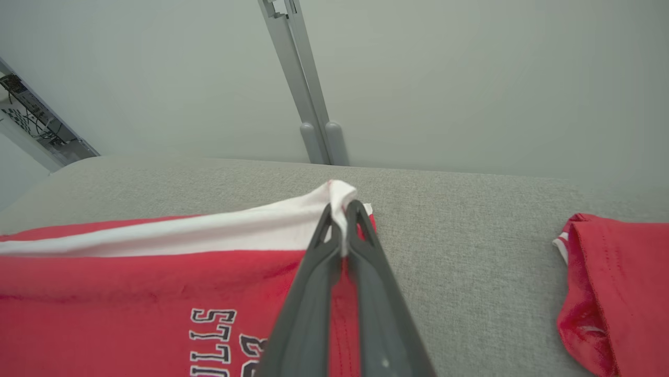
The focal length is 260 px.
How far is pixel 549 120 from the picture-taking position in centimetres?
46.3

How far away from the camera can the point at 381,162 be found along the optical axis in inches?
25.91

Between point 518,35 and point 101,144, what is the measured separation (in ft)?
4.476

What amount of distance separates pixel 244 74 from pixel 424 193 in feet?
1.688

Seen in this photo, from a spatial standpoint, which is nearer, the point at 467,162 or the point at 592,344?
the point at 592,344

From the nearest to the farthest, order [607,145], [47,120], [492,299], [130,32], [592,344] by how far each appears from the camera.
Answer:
[592,344] → [492,299] → [607,145] → [130,32] → [47,120]

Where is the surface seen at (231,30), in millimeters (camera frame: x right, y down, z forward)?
(-210, -321, 516)

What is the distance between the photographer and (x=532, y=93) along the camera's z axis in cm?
43.9

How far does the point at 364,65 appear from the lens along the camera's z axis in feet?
1.618

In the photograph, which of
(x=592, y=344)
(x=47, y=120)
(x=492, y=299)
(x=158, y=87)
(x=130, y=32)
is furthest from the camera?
(x=47, y=120)

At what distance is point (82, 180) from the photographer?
0.418 meters

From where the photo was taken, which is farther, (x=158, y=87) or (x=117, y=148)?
(x=117, y=148)

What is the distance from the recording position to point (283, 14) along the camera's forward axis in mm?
467

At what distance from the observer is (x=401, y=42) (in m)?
0.444

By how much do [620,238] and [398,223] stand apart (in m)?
0.144

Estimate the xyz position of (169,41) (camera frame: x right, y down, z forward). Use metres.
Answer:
(-0.378, -0.336, 0.574)

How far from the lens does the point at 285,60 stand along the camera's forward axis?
1.749 ft

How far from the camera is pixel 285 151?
28.99 inches

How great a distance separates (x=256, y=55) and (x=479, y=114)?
1.537ft

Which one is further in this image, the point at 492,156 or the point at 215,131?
the point at 215,131

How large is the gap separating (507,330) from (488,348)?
17mm

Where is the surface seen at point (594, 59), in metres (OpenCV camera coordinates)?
(0.399, -0.198, 0.375)

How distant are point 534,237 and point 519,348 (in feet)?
0.291
